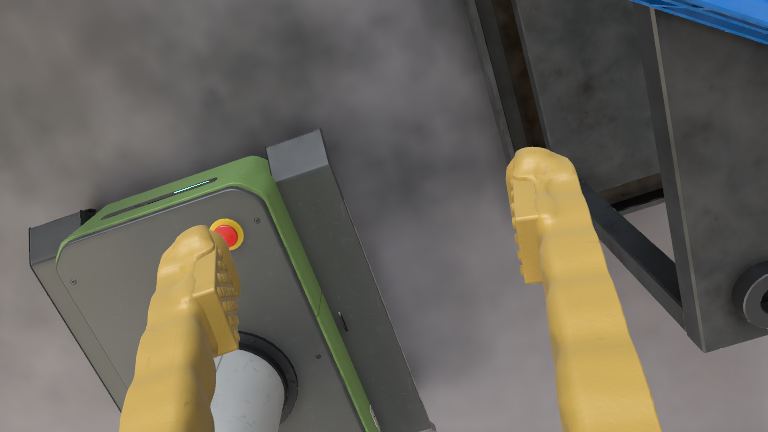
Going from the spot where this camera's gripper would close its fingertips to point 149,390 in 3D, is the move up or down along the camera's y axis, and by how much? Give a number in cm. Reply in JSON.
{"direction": "down", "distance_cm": 2.9}

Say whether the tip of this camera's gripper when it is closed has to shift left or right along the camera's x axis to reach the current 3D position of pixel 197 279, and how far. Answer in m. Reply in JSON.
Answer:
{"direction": "left", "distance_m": 0.042}

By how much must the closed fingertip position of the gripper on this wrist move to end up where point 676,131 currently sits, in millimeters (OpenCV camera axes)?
(219, -65, 255)

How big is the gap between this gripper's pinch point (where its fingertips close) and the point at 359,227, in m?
0.898

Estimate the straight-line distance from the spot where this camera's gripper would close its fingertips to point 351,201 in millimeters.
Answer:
879

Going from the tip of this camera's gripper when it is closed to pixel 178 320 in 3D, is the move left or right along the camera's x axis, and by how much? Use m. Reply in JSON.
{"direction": "left", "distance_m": 0.041}

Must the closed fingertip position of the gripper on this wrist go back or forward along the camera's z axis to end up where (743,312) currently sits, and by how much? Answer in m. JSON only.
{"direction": "forward", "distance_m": 0.295}

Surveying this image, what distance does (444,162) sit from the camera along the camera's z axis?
1030 millimetres

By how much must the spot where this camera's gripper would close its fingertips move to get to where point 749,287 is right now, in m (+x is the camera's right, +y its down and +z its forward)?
(0.293, 0.053, 0.287)

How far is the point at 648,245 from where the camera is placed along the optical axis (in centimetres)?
62.5

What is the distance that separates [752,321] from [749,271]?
0.134ft

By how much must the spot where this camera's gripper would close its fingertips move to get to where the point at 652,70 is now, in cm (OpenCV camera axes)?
(19.9, -10.9, 25.0)

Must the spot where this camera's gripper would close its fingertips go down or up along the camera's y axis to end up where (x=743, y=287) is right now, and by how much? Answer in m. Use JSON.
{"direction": "down", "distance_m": 0.054}

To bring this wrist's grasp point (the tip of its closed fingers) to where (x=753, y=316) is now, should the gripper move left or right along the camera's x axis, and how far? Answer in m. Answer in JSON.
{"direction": "right", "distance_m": 0.301}

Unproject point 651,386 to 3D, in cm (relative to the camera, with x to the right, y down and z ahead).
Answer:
(56.4, 35.9, 122.8)

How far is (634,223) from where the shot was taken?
108.7 cm

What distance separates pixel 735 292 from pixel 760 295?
18 mm

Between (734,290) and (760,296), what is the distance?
0.019 m

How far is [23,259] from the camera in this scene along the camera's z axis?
106.9 cm

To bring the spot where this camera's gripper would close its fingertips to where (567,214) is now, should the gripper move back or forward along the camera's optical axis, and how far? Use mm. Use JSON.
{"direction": "back", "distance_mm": 42}
